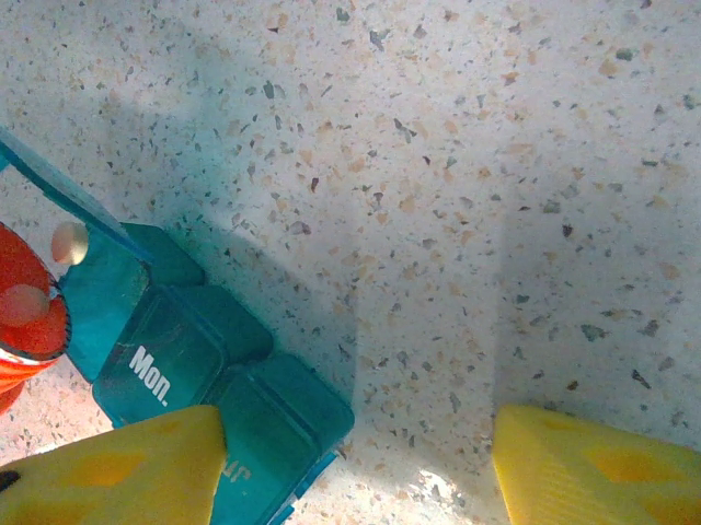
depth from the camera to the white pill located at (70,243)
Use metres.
0.110 metres
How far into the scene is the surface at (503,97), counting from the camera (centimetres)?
9.1 centimetres
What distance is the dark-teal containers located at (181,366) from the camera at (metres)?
0.099 metres
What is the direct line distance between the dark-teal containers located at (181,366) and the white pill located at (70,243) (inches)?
1.8 inches
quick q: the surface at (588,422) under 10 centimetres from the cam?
yes
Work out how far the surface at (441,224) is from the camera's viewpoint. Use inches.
3.8 inches
